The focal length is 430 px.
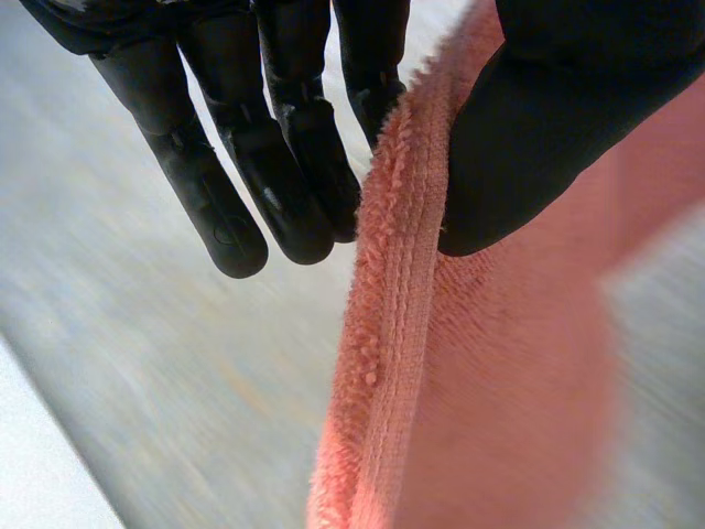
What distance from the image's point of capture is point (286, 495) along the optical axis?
53.3 centimetres

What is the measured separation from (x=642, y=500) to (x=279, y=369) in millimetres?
449

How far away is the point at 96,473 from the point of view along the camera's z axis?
58.6 centimetres

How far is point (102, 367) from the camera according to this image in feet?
2.098

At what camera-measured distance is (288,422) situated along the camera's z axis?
563 millimetres

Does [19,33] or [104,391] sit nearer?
[104,391]

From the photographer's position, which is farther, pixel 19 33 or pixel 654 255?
pixel 19 33

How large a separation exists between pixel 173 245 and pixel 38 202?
303mm

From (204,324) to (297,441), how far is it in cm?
21.9

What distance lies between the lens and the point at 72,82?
0.859 m

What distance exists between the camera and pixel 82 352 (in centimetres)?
65.5

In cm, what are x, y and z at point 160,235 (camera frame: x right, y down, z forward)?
(-31.4, -5.3, 70.1)

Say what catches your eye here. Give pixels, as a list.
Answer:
- orange towel (440, 385)

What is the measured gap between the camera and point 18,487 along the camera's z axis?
598mm

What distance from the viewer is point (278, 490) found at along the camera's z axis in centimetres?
53.6

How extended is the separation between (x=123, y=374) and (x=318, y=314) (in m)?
0.303

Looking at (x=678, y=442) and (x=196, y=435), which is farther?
(x=196, y=435)

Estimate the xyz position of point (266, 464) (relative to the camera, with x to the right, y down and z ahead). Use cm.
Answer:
(-11.2, 25.1, 55.0)
